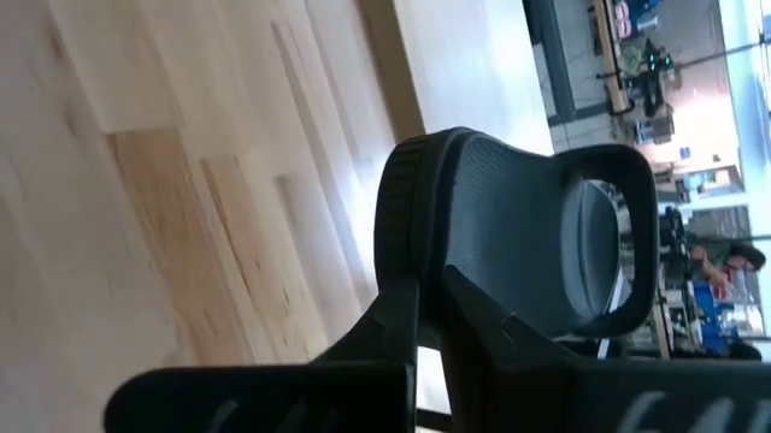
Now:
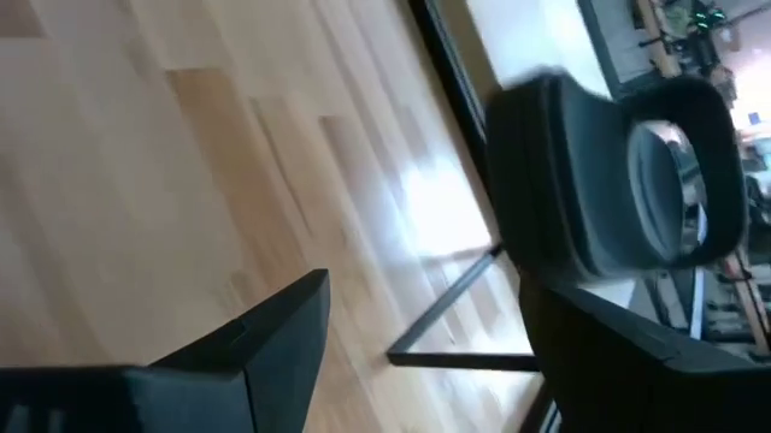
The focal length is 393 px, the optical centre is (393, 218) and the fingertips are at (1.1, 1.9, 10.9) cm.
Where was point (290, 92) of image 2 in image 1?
[246, 150]
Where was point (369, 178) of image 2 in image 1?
[322, 240]
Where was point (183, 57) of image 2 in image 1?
[128, 119]
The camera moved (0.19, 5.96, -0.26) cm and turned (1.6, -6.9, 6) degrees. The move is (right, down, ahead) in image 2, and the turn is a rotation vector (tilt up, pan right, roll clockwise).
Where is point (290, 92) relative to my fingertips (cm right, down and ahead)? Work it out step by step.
Match in image 1: (246, 150)
Lens distortion: small
With the camera's turn undone = (246, 150) rotated by (-1.6, 6.9, -6) degrees = (293, 176)
Disparity in y = 176 - 92 = 84 px
Pixels from centre = 176 - 218 = -42 px
Depth = (focal length * move down - pixels from centre * move ahead) / disparity = (393 * 5.96 - (-42) * (-0.26)) / 84 = (2342.28 - 10.92) / 84 = 2331.36 / 84 = 27.8 cm
Right of the camera = (x - centre x) * depth / focal length = (290 - 393) * 27.8 / 393 = -7.3 cm
Down from the camera = (y - centre y) * depth / focal length = (92 - 218) * 27.8 / 393 = -8.9 cm
Offset = (right, down, depth) - fingertips = (-7.3, -8.9, 27.8) - (1.1, 1.9, 10.9) = (-8.4, -10.8, 16.9) cm
Between the fingers? no
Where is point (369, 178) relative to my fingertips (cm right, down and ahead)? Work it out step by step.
Match in image 1: (322, 240)
Lens distortion: small
With the camera's turn undone = (322, 240) rotated by (-1.6, 6.9, -6) degrees = (373, 255)
Disparity in y = 255 - 178 = 77 px
Pixels from centre = 255 - 218 = 37 px
Depth = (focal length * move down - pixels from centre * move ahead) / disparity = (393 * 5.96 - 37 * (-0.26)) / 77 = (2342.28 - (-9.62)) / 77 = 2351.9 / 77 = 30.5 cm
Right of the camera = (x - centre x) * depth / focal length = (369 - 393) * 30.5 / 393 = -1.9 cm
Down from the camera = (y - centre y) * depth / focal length = (178 - 218) * 30.5 / 393 = -3.1 cm
Offset = (right, down, depth) - fingertips = (-1.9, -3.1, 30.5) - (1.1, 1.9, 10.9) = (-3.0, -5.0, 19.6) cm
Between the fingers? no
